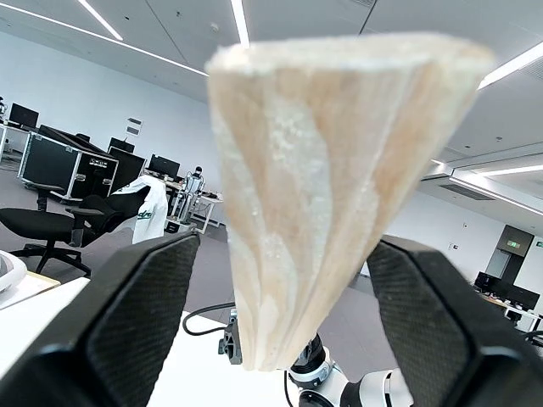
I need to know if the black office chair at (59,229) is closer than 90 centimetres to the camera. No.
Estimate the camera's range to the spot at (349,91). 5.5 centimetres.
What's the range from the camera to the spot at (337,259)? 7.8 centimetres.
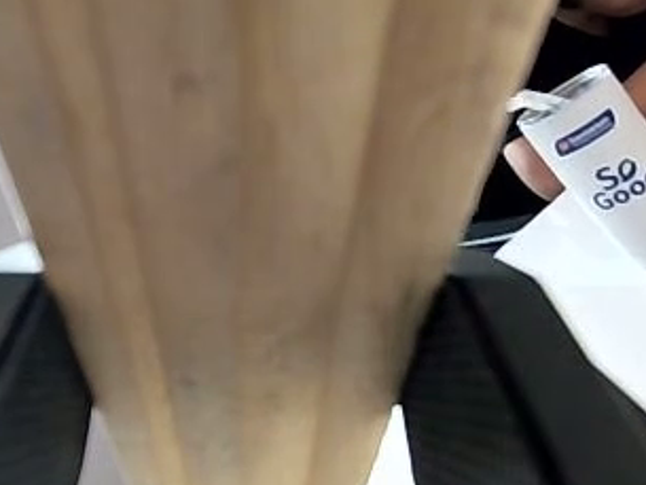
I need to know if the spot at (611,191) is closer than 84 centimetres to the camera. Yes.
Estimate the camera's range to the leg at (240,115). 6.0 centimetres.
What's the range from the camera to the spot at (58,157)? 6.1 centimetres.
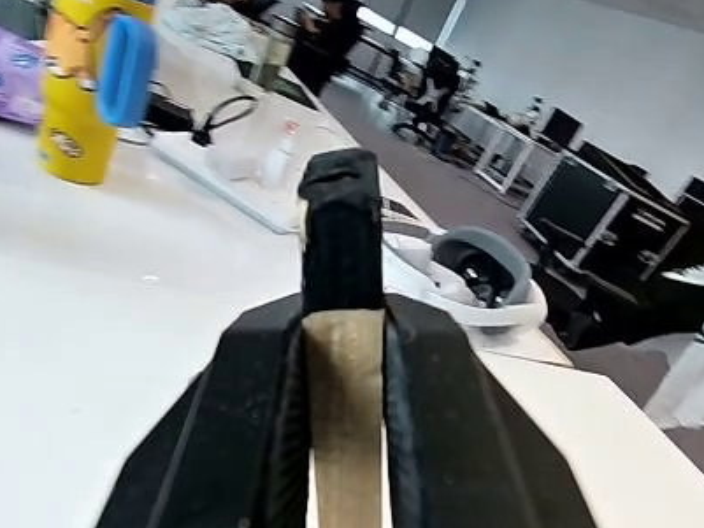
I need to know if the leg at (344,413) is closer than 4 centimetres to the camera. No.
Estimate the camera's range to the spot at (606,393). 72.5 centimetres.
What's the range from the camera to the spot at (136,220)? 54.5 centimetres.
